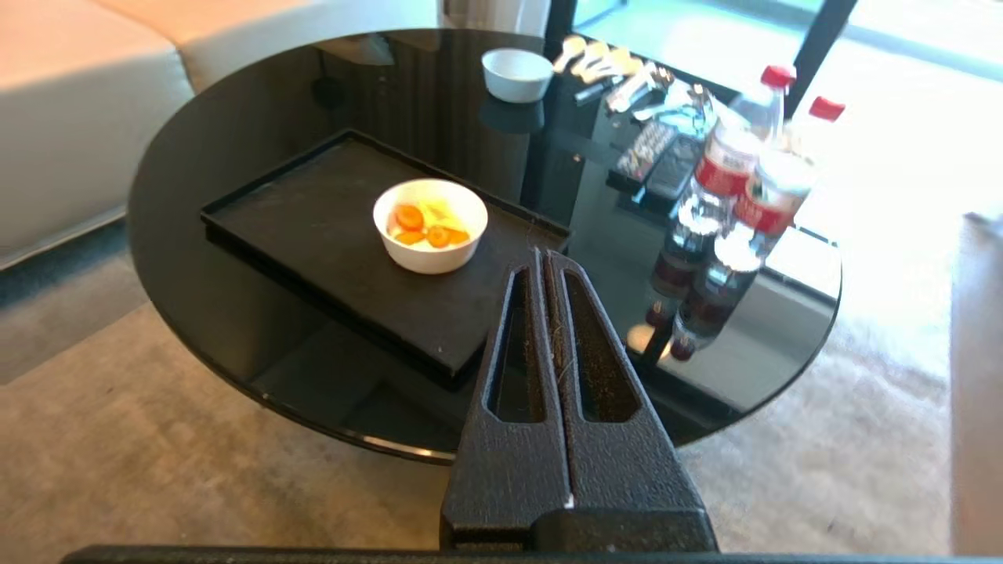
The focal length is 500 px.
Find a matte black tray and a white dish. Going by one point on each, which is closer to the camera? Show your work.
Matte black tray: at (294, 222), depth ≈ 56.9 cm
White dish: at (426, 259), depth ≈ 50.9 cm
Comparison: 50.9 < 56.9
Closer: white dish
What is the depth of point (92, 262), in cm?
104.5
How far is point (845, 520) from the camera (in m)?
0.835
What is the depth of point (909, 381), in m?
1.056
